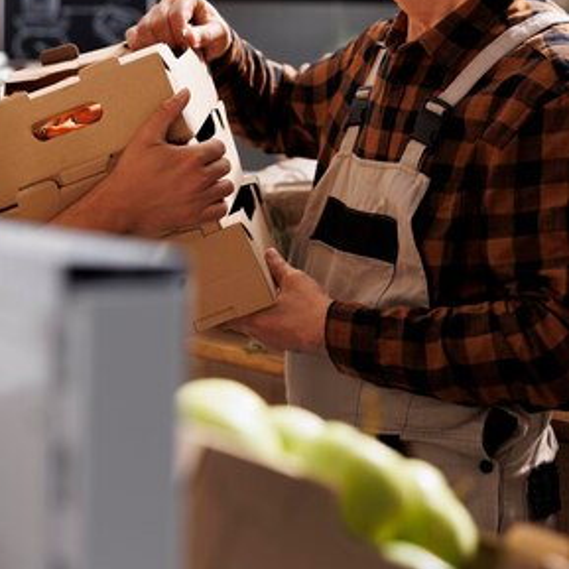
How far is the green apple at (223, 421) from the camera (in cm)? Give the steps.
Edge pixels: (177, 398), (282, 450)
Real size ~ 8.7 cm
Apparent size = sqrt((282 - 177)**2 + (450 - 398)**2) = 117 px
Focal length ~ 1490 px
Depth = focal length * real size / apparent size = 1490 * 8.7 / 117 = 110.8 cm
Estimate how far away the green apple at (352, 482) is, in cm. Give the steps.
Edge pixels: (306, 445), (398, 514)
Real size ~ 8.3 cm
Apparent size = sqrt((398 - 306)**2 + (514 - 445)**2) = 115 px
Depth = focal length * real size / apparent size = 1490 * 8.3 / 115 = 107.5 cm
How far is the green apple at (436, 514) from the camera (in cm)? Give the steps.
Edge pixels: (404, 460), (469, 565)
Real size ~ 9.1 cm
Apparent size = sqrt((469 - 404)**2 + (565 - 460)**2) = 123 px
Depth = focal length * real size / apparent size = 1490 * 9.1 / 123 = 110.2 cm
